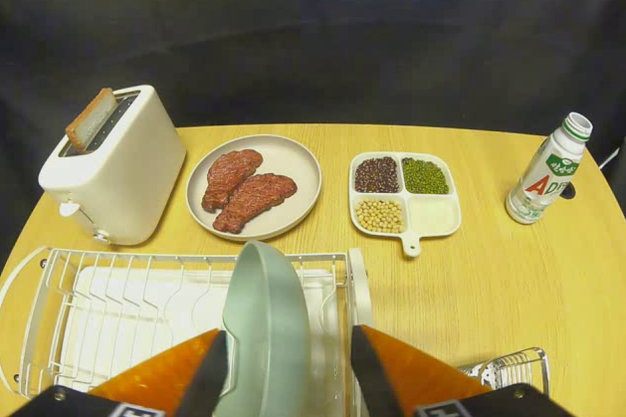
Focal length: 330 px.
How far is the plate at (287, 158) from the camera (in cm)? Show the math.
Actual size ≈ 20.2 cm
Opposite edges: (187, 204), (321, 171)
Apparent size = √((321 - 187)² + (204 - 171)²) = 138 px
Distance from the camera = focal length · actual size / apparent size = 330 · 20.2 / 138 = 48.3 cm
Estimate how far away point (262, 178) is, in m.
0.465
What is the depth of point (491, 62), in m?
0.500
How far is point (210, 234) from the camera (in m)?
0.430
